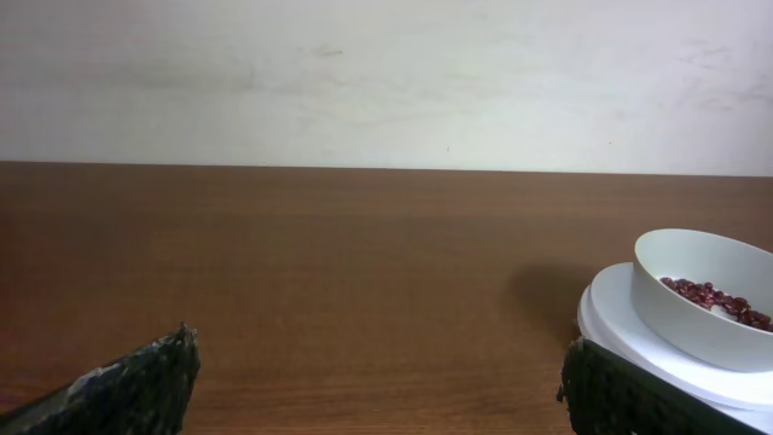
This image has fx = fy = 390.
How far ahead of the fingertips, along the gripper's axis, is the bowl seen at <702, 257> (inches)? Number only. 8
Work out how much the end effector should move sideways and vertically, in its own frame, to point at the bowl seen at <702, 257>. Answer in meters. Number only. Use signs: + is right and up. +0.26, -0.10
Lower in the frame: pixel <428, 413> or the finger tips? pixel <428, 413>
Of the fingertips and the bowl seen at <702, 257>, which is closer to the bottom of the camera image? the fingertips
